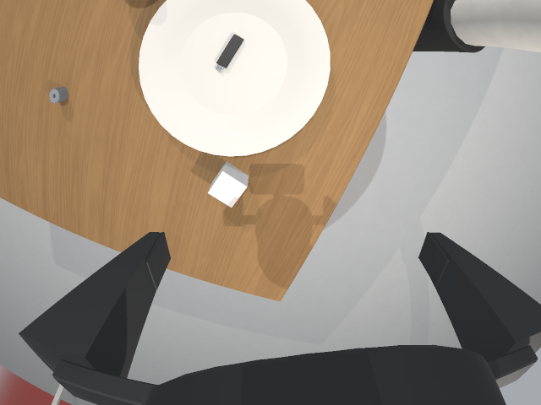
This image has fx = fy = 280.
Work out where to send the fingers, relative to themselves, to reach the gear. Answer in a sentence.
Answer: In gripper coordinates, the offset from the fingertips to the gear is 30.5 cm left, 5.5 cm up and 23.9 cm forward.
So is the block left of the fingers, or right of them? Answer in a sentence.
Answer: Relative to the end effector, the block falls on the left.
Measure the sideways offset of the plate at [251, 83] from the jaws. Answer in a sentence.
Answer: Lining my fingers up with the plate takes a sideways move of 3.7 cm left.
